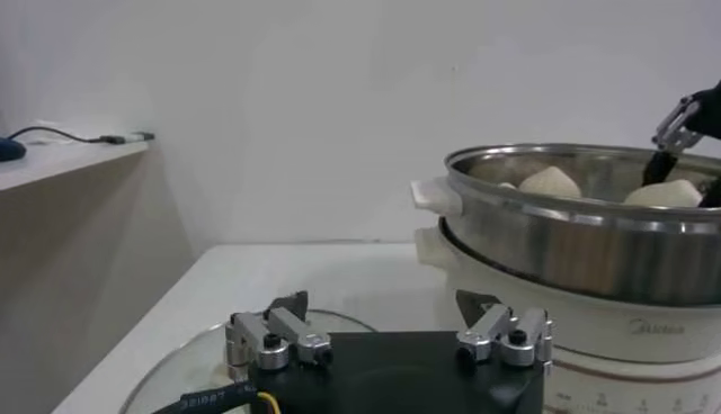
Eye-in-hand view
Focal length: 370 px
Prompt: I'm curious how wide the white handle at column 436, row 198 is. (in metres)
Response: 0.043 metres.

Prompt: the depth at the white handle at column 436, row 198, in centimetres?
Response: 36.0 centimetres.

